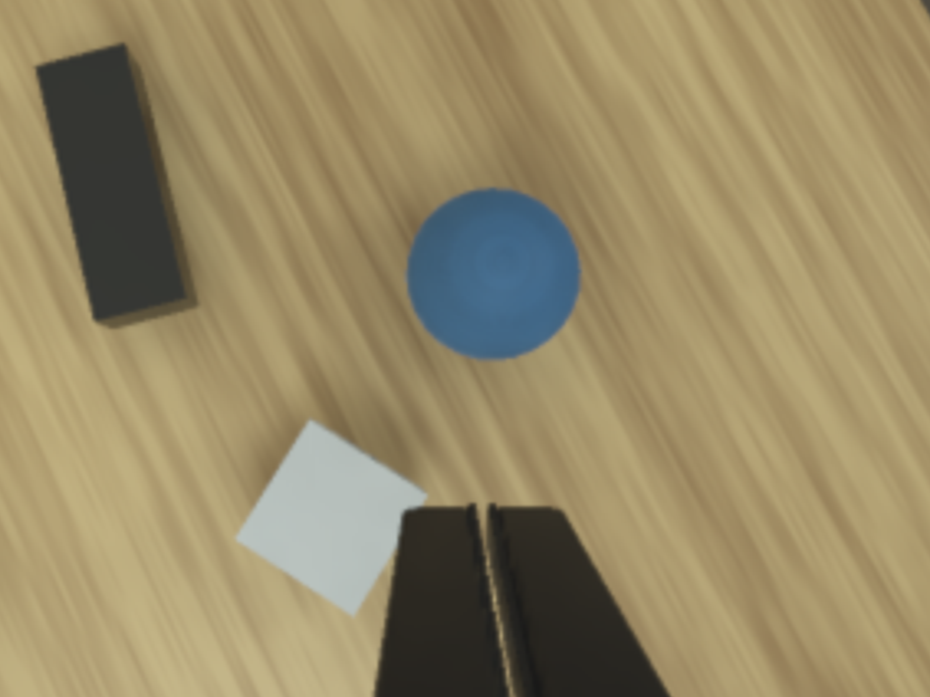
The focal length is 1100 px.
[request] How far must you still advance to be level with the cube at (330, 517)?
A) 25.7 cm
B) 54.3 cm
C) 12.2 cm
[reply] C)
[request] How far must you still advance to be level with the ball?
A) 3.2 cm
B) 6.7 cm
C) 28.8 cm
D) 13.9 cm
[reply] D)
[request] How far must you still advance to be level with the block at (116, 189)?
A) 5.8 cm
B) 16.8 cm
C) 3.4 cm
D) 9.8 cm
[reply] B)
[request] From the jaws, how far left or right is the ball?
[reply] right by 1.9 cm
